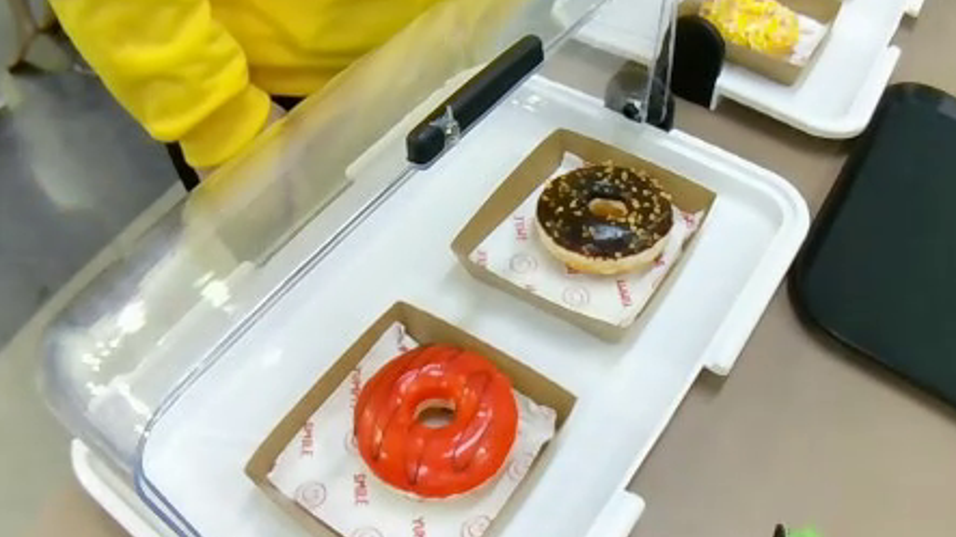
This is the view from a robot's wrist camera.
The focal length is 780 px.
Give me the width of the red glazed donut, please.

8.8 centimetres

